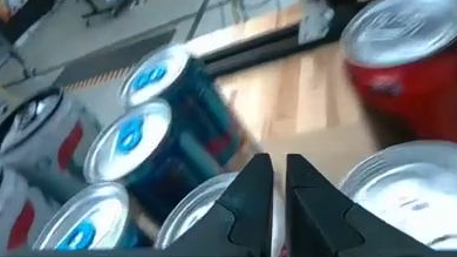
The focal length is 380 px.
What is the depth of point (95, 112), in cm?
281.5
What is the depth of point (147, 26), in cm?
351.4
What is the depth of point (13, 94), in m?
3.881
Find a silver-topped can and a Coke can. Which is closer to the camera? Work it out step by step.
Silver-topped can: pixel (90, 224), depth ≈ 15.6 cm
Coke can: pixel (39, 142), depth ≈ 20.0 cm
Comparison: 15.6 < 20.0
Closer to the camera: silver-topped can
